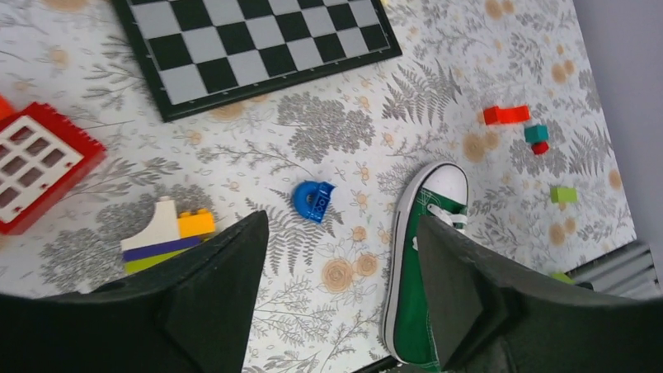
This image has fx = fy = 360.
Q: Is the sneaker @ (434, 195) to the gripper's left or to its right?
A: right
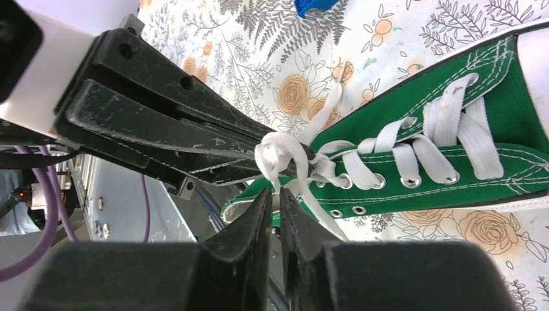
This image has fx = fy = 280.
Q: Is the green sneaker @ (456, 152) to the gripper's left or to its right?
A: right
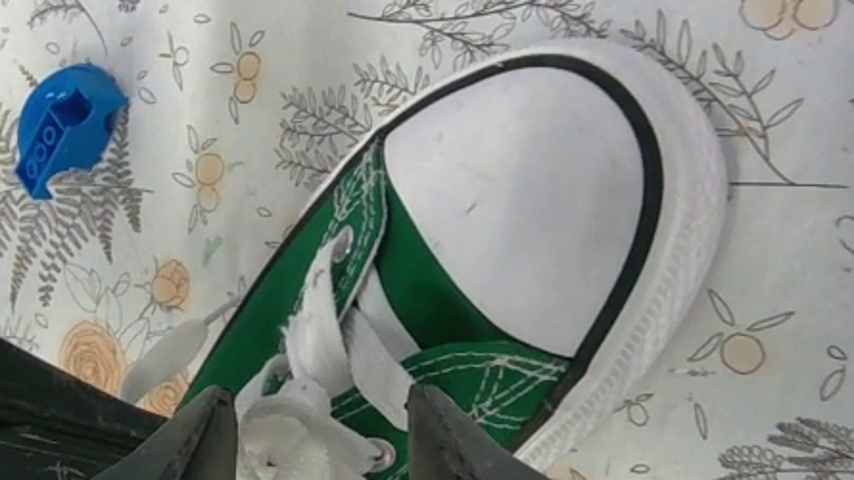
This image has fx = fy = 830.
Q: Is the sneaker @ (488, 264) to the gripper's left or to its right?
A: right
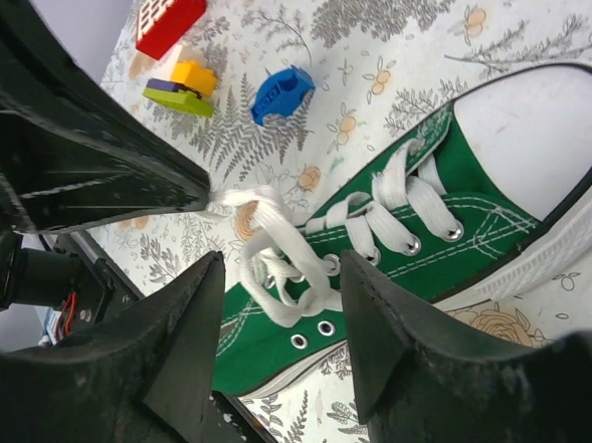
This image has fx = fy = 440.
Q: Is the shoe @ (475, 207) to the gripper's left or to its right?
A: right
